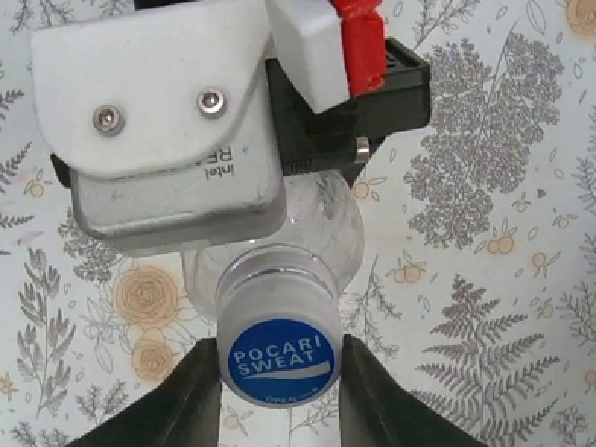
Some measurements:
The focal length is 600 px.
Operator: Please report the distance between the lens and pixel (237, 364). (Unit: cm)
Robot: About 12.9cm
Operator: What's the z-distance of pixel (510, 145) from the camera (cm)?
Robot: About 36.2cm
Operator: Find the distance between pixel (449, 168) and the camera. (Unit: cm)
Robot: About 36.3cm
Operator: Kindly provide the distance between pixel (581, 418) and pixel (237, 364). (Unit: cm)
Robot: About 34.1cm
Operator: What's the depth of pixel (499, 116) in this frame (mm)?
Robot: About 360mm
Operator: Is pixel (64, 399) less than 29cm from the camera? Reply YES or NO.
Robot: NO
